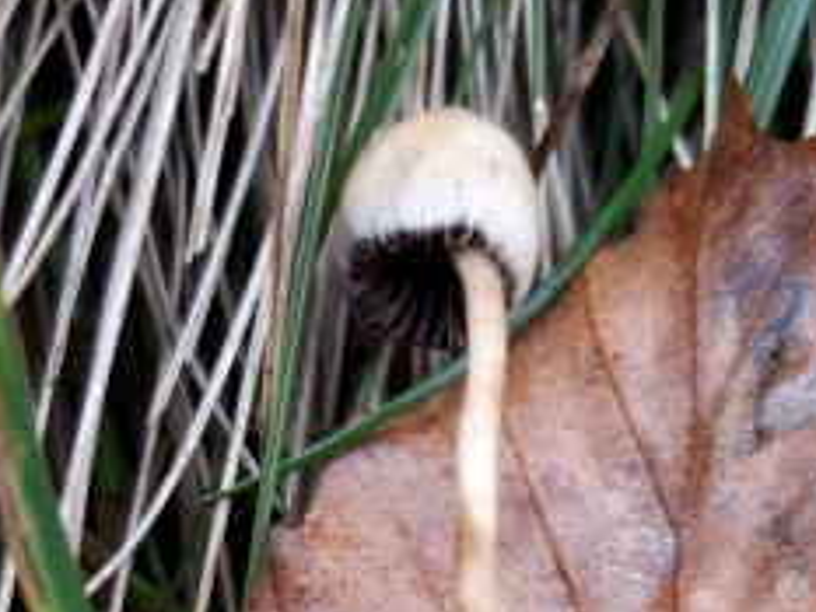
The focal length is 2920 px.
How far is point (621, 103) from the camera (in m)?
0.200
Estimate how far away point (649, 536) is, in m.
0.170
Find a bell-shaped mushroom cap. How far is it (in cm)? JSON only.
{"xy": [432, 222], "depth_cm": 17.2}
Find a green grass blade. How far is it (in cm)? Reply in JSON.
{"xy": [61, 582], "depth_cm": 15.6}
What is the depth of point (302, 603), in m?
0.169
